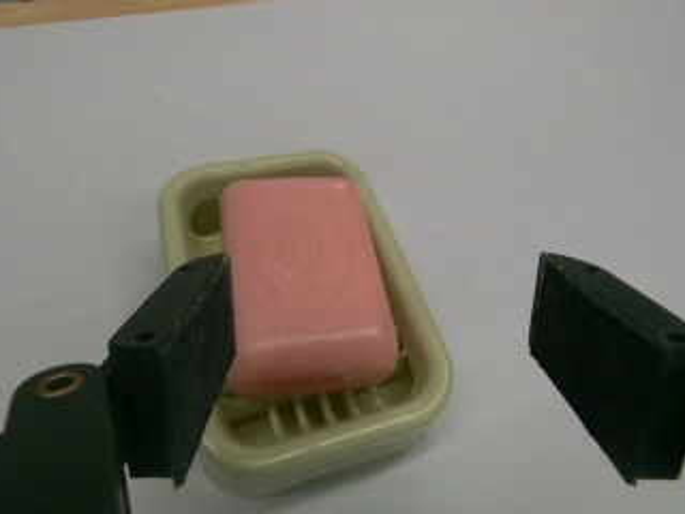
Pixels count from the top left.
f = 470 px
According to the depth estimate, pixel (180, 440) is 72 millimetres from the camera.
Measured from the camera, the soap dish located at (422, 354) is 158 millimetres away.
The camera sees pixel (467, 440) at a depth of 172 millimetres.
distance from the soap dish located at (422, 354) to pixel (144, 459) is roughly 105 millimetres
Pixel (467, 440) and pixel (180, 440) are 128 millimetres apart.
